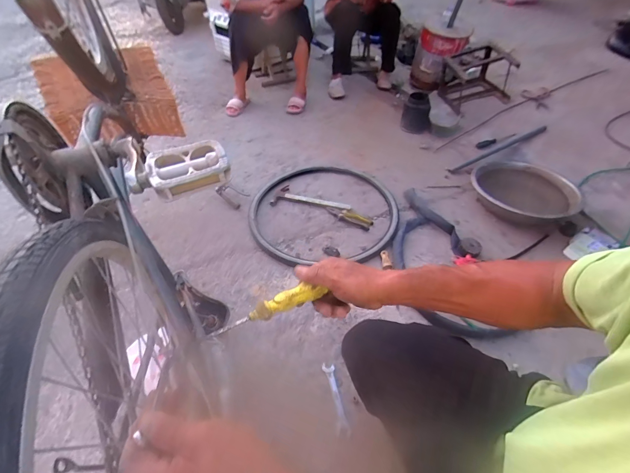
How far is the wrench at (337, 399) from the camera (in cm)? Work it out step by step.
Opposite edges: (325, 363), (343, 435)
Physical span across the view ≈ 18.4 cm
Span in pixels = √((343 − 325)² + (435 − 363)²) = 74 px
Focal length ≈ 310 px
Depth = focal length × physical span ÷ span in pixels = 310 × 18.4 ÷ 74 = 77.1 cm
